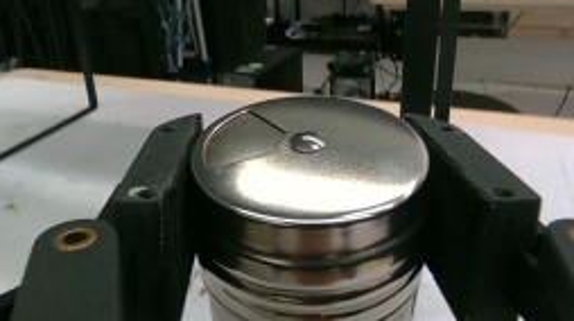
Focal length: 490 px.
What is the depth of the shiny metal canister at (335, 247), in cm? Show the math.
Physical size ≈ 3.5 cm
Edge pixels: (199, 247), (414, 247)
Size in the image = 414 - 199 = 215 px
Distance = focal length * physical size / size in the image = 490 * 3.5 / 215 = 8.0 cm
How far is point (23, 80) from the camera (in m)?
0.668
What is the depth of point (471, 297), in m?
0.076
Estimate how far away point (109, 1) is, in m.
2.021
